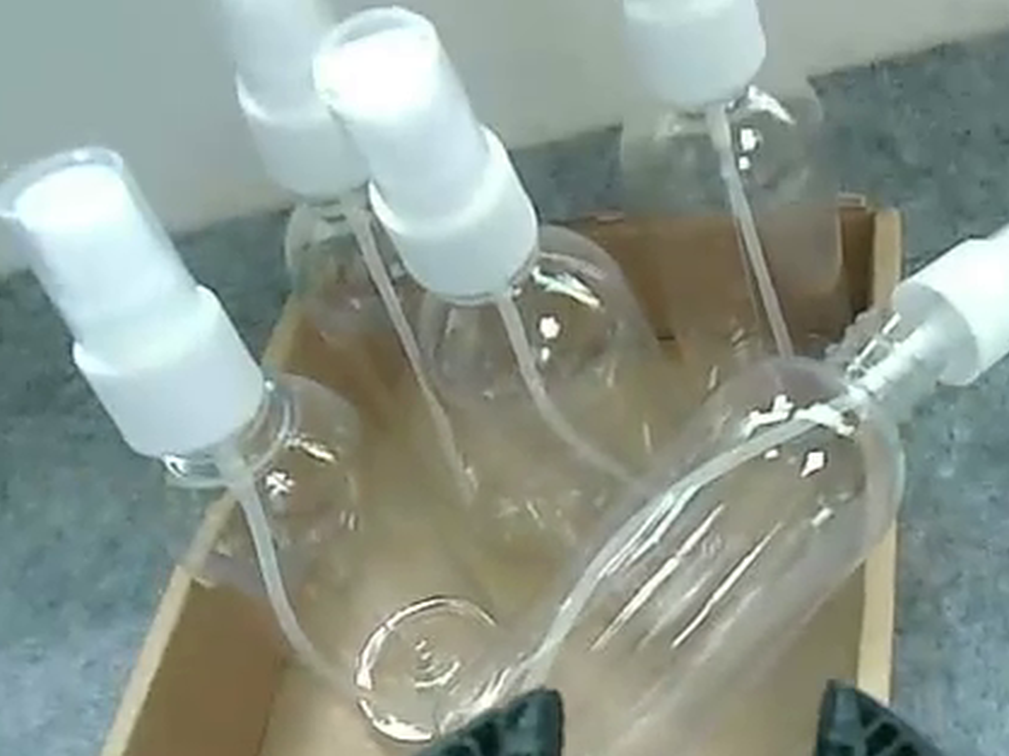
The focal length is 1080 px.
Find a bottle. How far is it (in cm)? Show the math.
Pixel: (273, 444)
Opposite edges: (181, 489), (313, 384)
Size in pixels = sqrt((313 - 181)^2 + (489 - 384)^2) = 169 px
Actual size ≈ 2.9 cm
Depth = focal length * actual size / size in pixels = 1080 * 2.9 / 169 = 18.5 cm
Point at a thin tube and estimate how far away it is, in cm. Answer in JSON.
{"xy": [754, 251], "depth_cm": 23.0}
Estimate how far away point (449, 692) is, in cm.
26.0
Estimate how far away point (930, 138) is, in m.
0.326
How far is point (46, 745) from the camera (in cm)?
28.5
